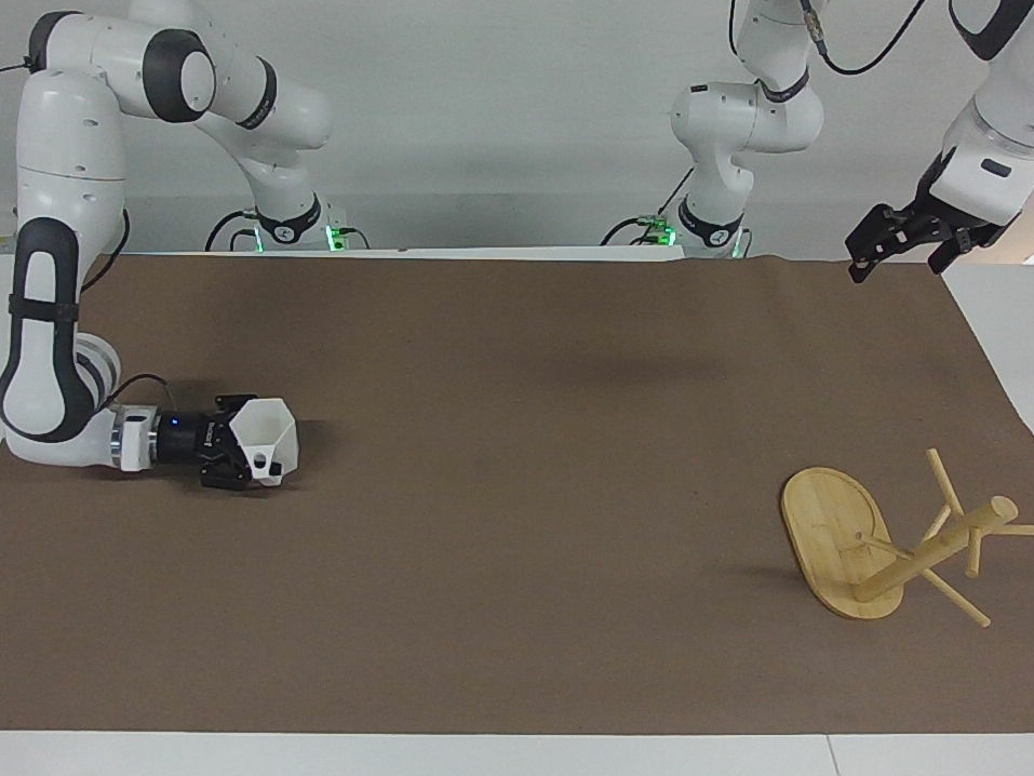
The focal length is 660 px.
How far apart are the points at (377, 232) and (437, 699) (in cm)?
148.2
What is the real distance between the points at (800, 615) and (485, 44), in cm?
134.9
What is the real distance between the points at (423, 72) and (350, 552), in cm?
119.6
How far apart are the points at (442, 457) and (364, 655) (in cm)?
29.5
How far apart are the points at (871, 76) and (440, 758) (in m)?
1.779
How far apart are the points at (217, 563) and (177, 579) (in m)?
0.052
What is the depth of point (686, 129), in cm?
114.0
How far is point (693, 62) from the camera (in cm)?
159.3
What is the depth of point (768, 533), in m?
0.930
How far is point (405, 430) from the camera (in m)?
1.022
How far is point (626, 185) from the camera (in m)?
1.877
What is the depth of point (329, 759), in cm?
76.5
